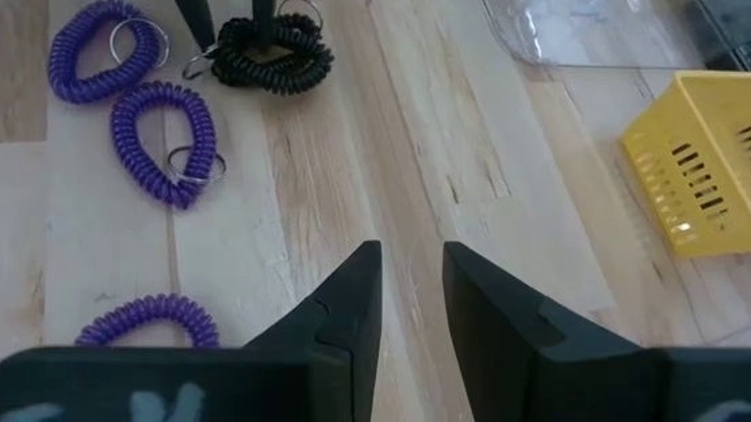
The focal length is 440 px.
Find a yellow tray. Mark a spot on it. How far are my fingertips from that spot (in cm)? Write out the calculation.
Where the fingertips would meet: at (415, 255), depth ≈ 10.9 cm
Yellow tray: at (713, 142), depth ≈ 24.1 cm
Forward = object depth − fingertip depth = 24.1 − 10.9 = 13.2 cm
Right of the fingertips ≈ 17.8 cm
Down from the fingertips ≈ -3.9 cm
Distance = √(forward² + right² + down²) = √(13.2² + 17.8² + (-3.9)²) = 22.5 cm
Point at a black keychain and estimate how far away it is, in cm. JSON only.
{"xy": [248, 64], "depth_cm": 20.6}
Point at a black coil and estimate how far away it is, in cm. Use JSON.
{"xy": [292, 72], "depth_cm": 21.4}
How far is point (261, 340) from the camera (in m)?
0.06
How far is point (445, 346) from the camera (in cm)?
19.8
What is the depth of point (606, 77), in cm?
32.9
